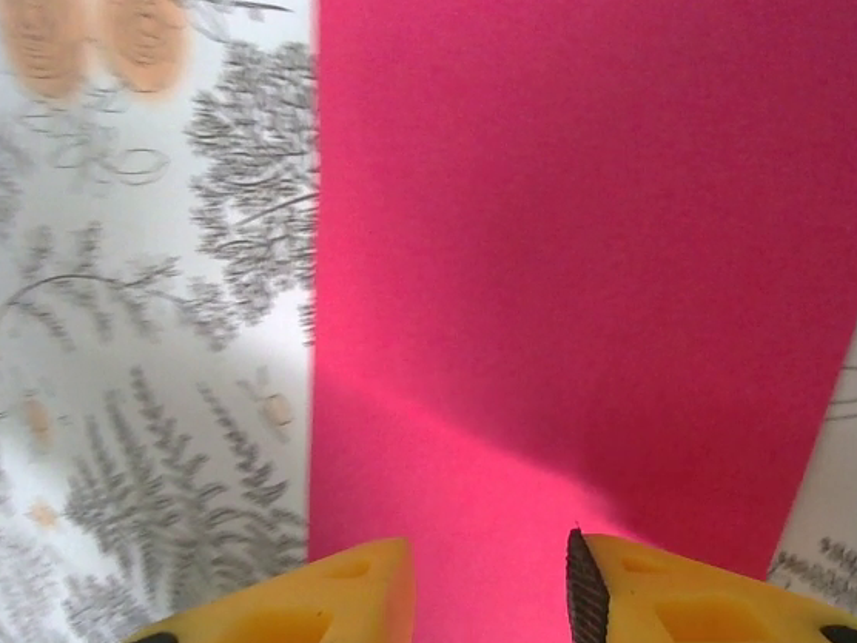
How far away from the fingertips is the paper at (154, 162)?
12.0 centimetres.

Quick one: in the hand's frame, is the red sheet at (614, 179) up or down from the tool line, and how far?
Up by 5.5 centimetres.

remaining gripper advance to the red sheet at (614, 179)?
2.1 centimetres.

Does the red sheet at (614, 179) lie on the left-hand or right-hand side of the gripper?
Right.

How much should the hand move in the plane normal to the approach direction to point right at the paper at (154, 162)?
Left by 7.9 centimetres, up by 4.8 centimetres.

